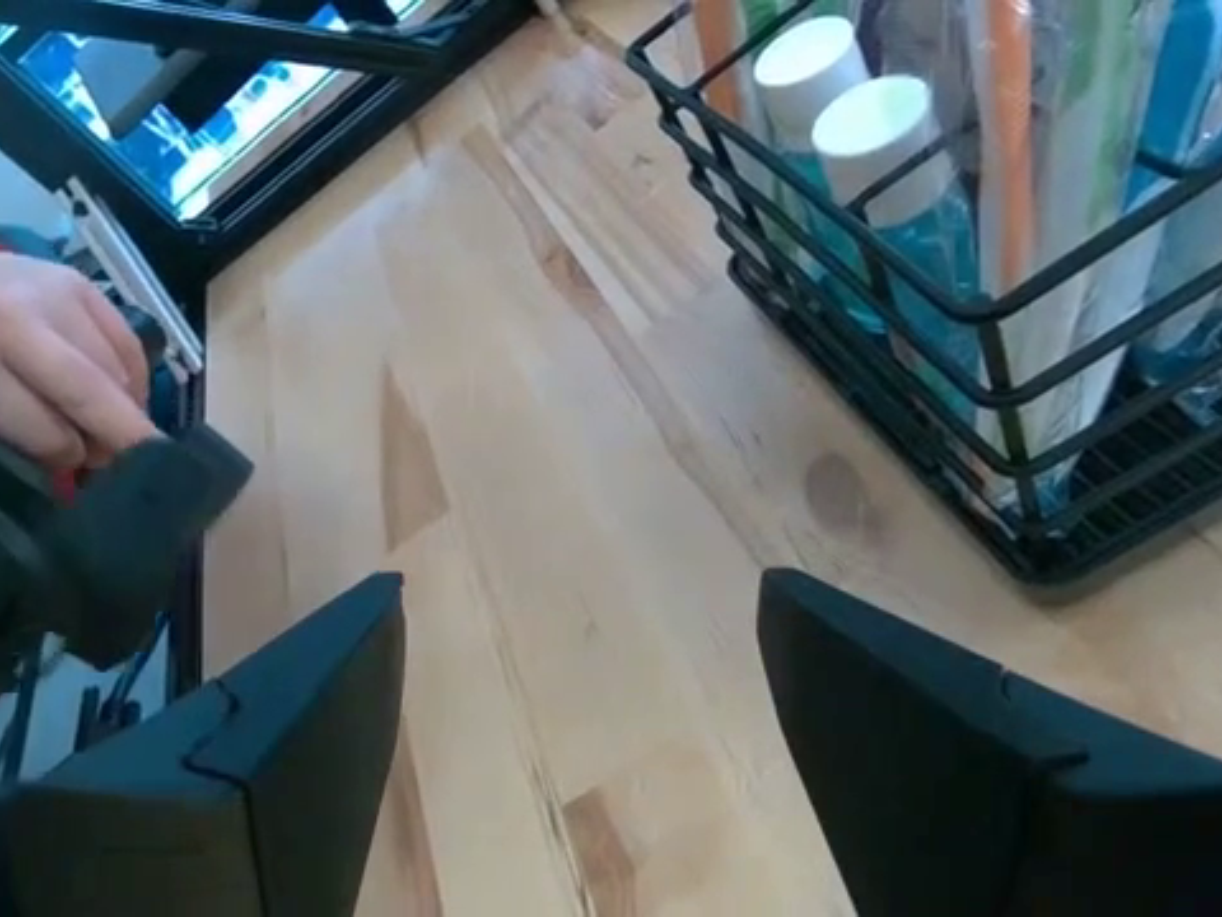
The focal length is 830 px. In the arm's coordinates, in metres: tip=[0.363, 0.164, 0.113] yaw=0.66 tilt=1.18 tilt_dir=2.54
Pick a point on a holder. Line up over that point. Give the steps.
Holder: at (1159, 467)
Going straight down, the gripper lands at: (884, 835)
Gap right in the picture ≈ 0.079 m
Gap up in the picture ≈ 0.051 m
Picture right, in the arm's axes = (cos(yaw), sin(yaw)) = (cos(0.66), sin(0.66)) = (0.790, 0.613)
Picture up, in the arm's axes = (-sin(yaw), cos(yaw)) = (-0.613, 0.790)
Move = gap right × picture right + gap up × picture up = 0.079 × (0.790, 0.613) + 0.051 × (-0.613, 0.790) = (0.031, 0.089) m
Target = tip + move = (0.363, 0.164) + (0.031, 0.089) = (0.394, 0.253) m
Distance to move = √(0.031² + 0.089²) = 0.094 m
Lined up already (within 0.02 m)? 0.094 ≥ 0.02, so no
